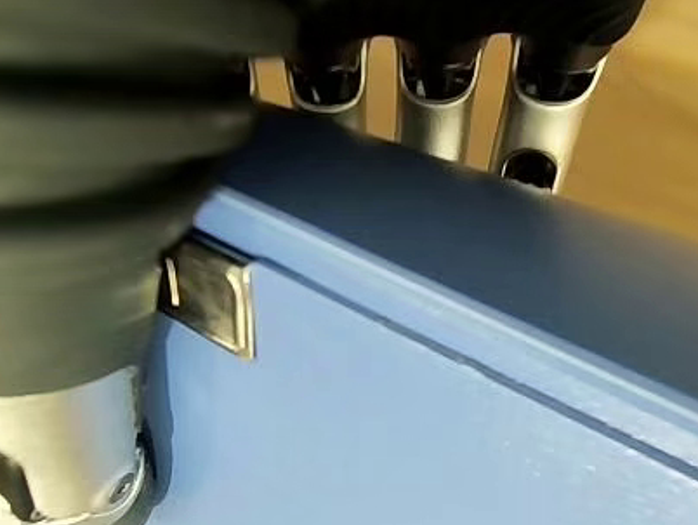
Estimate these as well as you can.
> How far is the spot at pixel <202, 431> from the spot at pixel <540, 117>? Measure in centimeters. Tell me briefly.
Estimated: 9.1 cm.
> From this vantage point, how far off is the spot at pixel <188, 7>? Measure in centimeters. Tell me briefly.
Roughly 5.5 cm.
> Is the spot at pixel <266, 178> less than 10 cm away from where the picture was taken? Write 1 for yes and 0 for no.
1
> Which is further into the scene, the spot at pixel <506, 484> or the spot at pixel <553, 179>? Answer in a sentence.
The spot at pixel <553, 179> is deeper.
